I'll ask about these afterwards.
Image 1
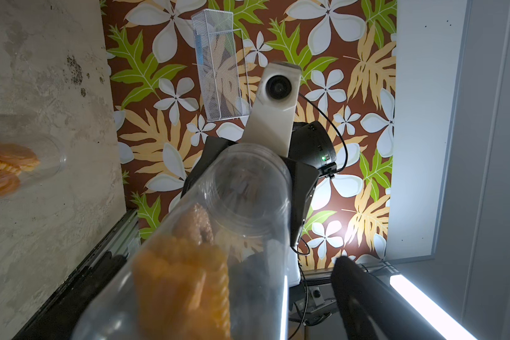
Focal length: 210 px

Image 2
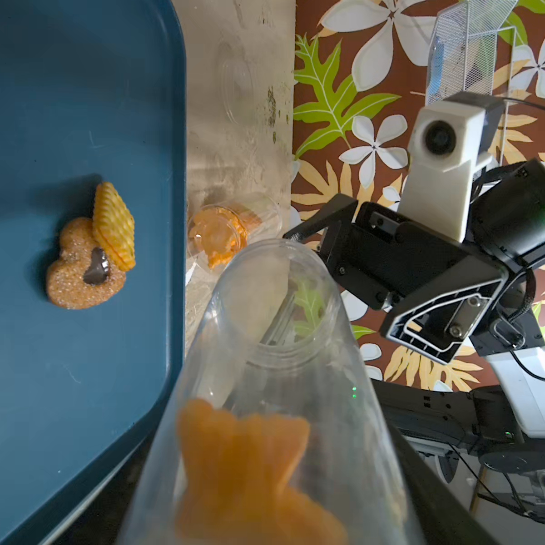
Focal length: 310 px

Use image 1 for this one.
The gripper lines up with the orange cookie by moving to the left.
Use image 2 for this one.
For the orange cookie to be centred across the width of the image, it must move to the right.
